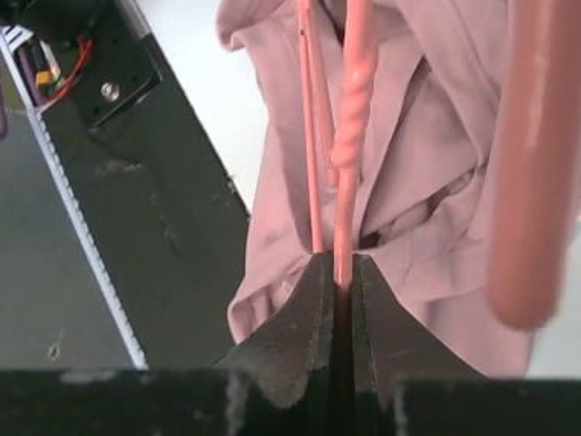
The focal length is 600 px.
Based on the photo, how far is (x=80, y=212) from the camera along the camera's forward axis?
475 mm

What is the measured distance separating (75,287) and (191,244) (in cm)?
10.6

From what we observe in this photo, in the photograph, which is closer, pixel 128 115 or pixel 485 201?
pixel 485 201

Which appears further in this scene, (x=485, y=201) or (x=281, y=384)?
(x=485, y=201)

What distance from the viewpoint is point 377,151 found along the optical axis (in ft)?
1.072

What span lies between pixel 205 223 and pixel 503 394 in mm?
401

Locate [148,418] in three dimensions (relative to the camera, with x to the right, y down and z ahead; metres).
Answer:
(-0.008, 0.011, 0.034)

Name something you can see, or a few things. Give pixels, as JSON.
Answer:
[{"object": "hook", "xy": [549, 57]}, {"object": "hanger wire", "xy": [357, 57]}]

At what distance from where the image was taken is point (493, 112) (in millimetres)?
317

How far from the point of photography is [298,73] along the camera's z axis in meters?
0.343

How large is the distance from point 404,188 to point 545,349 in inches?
4.80

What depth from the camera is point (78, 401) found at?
35 mm

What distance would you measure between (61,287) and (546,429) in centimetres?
48.2

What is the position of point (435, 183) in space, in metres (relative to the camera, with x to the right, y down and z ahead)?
(0.082, -0.019, 0.331)

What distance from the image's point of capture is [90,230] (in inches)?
18.41

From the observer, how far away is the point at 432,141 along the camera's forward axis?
0.327 meters

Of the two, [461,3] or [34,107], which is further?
[34,107]

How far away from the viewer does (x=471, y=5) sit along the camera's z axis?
29.3cm
